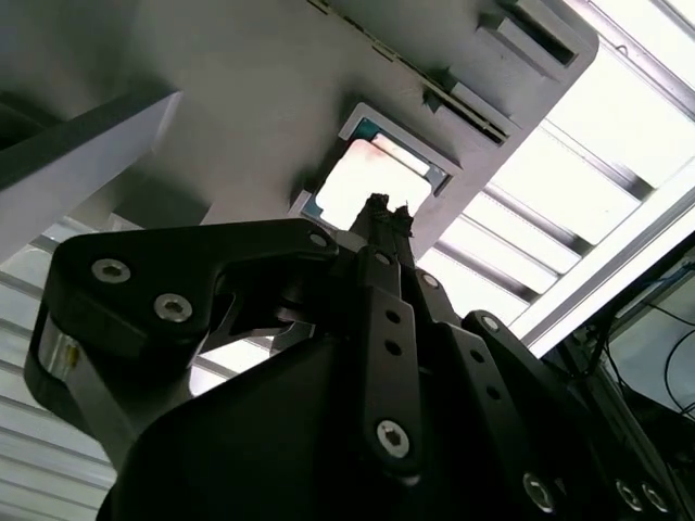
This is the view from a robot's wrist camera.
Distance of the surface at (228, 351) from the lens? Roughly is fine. 29 centimetres
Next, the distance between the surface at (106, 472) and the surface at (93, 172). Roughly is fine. 33 centimetres
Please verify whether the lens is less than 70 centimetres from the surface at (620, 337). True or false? false
